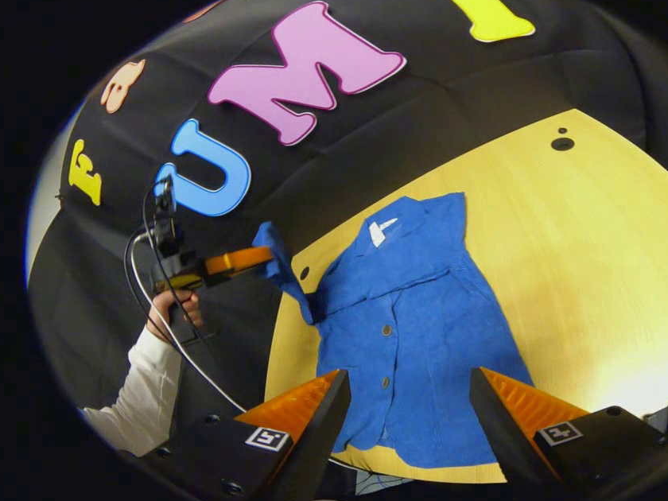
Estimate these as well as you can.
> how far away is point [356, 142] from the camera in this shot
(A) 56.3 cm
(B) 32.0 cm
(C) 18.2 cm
(A) 56.3 cm
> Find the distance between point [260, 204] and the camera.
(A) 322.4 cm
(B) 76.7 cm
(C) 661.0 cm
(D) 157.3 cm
(B) 76.7 cm
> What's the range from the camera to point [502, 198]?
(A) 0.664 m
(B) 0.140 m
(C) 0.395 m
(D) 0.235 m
(C) 0.395 m
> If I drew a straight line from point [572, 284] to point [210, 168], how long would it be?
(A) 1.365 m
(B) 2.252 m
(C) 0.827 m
(C) 0.827 m
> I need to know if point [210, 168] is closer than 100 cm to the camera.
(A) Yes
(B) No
(A) Yes
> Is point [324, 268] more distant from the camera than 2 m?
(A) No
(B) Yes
(A) No
